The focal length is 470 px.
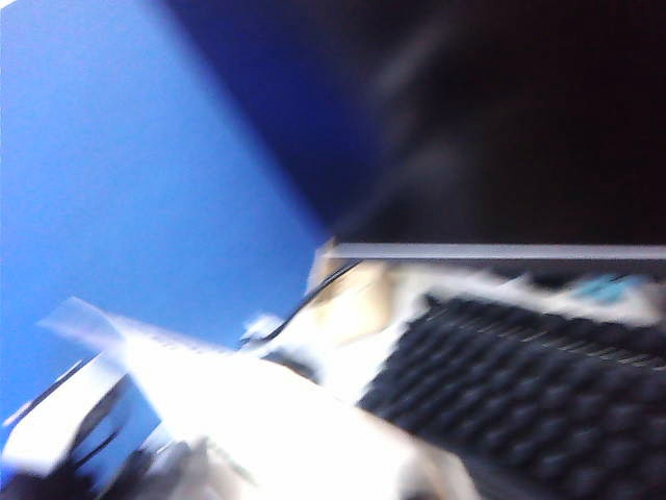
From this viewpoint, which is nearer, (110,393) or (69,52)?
(110,393)

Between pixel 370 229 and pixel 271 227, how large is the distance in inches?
11.46

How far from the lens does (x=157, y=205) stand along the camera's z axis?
506 mm

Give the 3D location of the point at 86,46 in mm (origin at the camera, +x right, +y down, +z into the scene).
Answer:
(-243, -195, 458)

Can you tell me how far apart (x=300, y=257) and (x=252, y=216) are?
82 mm

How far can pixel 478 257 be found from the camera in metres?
0.242

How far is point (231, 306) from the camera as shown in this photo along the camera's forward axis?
1.828 feet

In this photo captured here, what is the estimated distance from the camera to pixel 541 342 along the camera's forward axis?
11.87 inches

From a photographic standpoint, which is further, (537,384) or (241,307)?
(241,307)

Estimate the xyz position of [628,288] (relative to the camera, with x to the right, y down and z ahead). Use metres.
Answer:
(0.191, 0.026, 0.315)

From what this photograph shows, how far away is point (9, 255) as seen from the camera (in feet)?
1.459

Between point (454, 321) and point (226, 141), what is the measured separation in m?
0.327

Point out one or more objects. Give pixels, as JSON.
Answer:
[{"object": "white page", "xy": [260, 418]}]

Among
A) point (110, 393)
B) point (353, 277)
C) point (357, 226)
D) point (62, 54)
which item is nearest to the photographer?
point (110, 393)

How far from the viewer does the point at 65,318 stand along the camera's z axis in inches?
18.62

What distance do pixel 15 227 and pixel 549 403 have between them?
0.470 m

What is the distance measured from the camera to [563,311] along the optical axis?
1.031 ft

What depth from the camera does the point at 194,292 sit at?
1.750 feet
